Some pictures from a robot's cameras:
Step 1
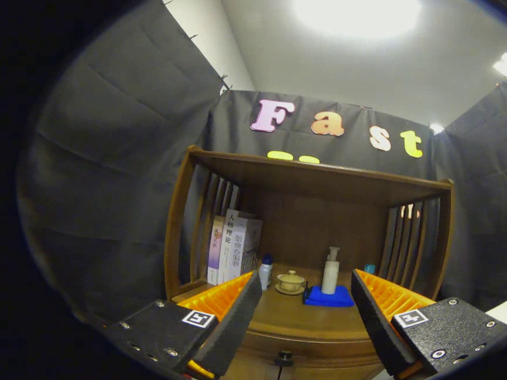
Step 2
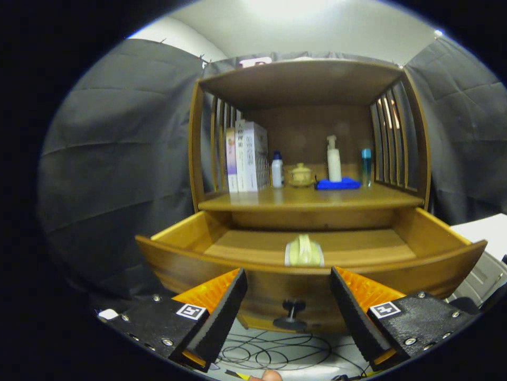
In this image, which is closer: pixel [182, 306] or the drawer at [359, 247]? pixel [182, 306]
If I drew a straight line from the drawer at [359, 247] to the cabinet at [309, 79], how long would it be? 514 millimetres
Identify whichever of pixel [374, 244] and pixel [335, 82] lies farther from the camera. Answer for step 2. pixel [335, 82]
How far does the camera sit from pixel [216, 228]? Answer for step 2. 451 millimetres
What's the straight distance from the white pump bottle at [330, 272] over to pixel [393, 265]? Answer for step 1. 193 millimetres
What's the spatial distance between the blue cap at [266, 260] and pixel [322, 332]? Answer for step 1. 284 millimetres
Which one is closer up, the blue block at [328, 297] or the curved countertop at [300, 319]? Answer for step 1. the curved countertop
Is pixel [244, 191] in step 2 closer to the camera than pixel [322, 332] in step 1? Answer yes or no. no
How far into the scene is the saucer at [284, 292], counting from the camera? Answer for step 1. 485 millimetres
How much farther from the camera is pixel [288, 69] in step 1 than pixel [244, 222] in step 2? 1384 millimetres
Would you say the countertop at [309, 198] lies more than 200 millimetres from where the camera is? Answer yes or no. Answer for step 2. yes
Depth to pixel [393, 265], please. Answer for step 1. 406 millimetres
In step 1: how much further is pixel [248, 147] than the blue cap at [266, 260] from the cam 659 millimetres
